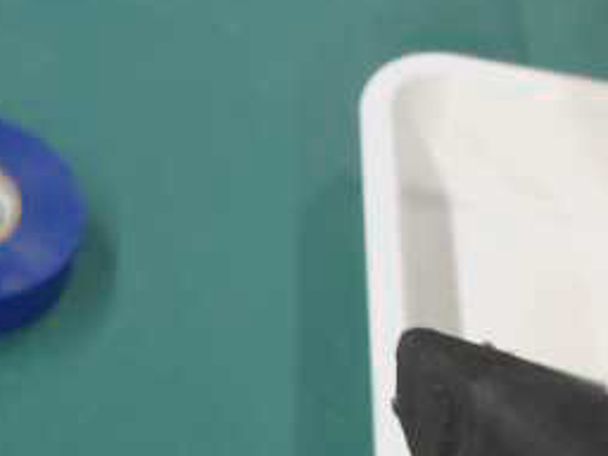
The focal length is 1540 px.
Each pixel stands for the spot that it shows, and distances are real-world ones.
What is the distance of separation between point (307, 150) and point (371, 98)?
0.043 m

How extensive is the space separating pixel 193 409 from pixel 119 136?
0.355 ft

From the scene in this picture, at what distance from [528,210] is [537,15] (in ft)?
0.371

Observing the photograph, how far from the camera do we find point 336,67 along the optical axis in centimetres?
55.1

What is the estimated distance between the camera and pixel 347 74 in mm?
550

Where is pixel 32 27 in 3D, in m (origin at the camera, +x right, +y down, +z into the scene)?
(-0.092, -0.068, 0.523)

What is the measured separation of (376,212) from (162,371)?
0.076 meters

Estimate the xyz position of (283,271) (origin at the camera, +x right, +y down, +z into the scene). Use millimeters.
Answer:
(-6, 14, 477)

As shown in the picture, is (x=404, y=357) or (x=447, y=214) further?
(x=447, y=214)

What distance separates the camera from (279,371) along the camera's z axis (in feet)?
1.476

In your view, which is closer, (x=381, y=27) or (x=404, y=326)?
(x=404, y=326)

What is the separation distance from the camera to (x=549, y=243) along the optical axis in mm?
515

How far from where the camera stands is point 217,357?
44.7 cm

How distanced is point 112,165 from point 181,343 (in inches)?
2.86

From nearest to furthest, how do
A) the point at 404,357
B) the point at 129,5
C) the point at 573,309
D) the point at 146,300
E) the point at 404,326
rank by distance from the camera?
1. the point at 404,357
2. the point at 404,326
3. the point at 146,300
4. the point at 573,309
5. the point at 129,5

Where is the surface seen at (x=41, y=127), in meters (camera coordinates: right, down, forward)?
(-0.084, -0.033, 0.492)

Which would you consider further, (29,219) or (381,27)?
(381,27)

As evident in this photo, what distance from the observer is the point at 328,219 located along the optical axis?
0.498 m

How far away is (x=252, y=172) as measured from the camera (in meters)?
0.504

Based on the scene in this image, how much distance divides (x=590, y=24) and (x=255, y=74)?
0.480 feet

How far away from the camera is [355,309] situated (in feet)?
1.554

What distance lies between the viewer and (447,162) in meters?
0.511

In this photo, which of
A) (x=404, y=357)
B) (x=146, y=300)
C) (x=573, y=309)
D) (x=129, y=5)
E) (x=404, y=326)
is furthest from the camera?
(x=129, y=5)
